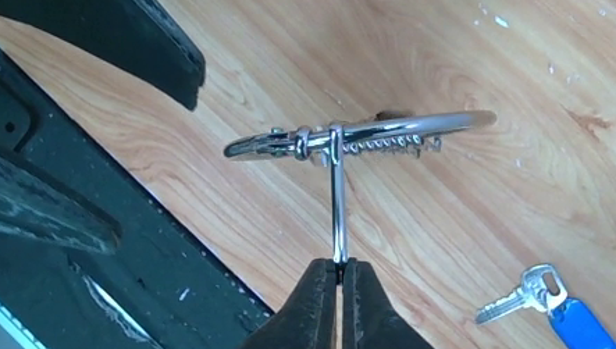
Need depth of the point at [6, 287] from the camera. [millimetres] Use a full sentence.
In this image, the depth of the point at [6, 287] is roughly 384 millimeters.
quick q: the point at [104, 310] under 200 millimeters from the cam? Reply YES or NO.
NO
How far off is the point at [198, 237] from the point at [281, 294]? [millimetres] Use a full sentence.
distance from the point at [281, 294] to the point at [198, 237] is roughly 62 millimeters
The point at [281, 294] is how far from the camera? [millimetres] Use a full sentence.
In camera coordinates, the point at [281, 294] has a depth of 357 millimeters.
